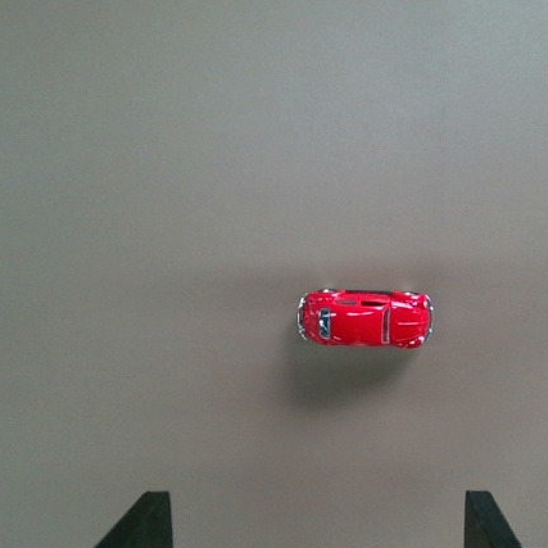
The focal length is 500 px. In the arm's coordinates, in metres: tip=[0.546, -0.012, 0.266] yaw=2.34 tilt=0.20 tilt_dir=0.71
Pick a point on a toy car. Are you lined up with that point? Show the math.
Toy car: pixel (344, 317)
Spot straight below the gripper: (340, 307)
Gap right in the image ≈ 0.003 m
Gap up in the image ≈ -0.007 m
Image right, in the arm's axes = (cos(yaw), sin(yaw)) = (cos(2.34), sin(2.34)) = (-0.696, 0.718)
Image up, in the arm's axes = (-sin(yaw), cos(yaw)) = (-0.718, -0.696)
Move = gap right × image right + gap up × image up = 0.003 × (-0.696, 0.718) + (-0.007) × (-0.718, -0.696) = (0.003, 0.007) m
Goal = tip + move = (0.546, -0.012) + (0.003, 0.007) = (0.549, -0.005) m
Length of the move = √(0.003² + 0.007²) = 0.008 m
Lined up (within 0.02 m)? 0.008 < 0.02, so yes
